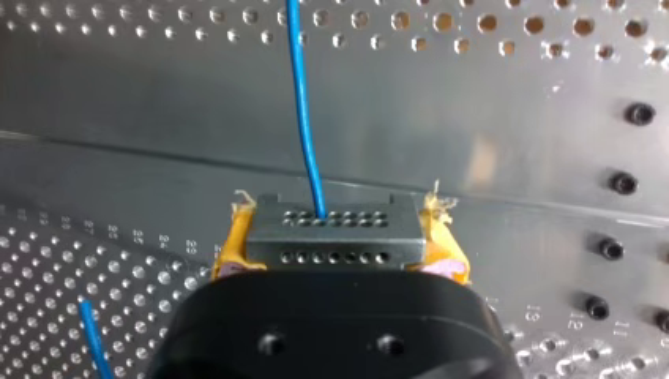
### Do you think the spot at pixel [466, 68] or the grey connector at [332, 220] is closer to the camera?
the grey connector at [332, 220]

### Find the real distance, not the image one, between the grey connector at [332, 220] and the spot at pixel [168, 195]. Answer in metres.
0.205 metres

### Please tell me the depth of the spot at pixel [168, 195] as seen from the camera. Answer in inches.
11.6 inches

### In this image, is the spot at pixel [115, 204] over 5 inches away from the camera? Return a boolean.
true

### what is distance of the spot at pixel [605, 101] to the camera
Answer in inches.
8.2 inches

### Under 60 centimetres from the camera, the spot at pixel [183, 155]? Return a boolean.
true

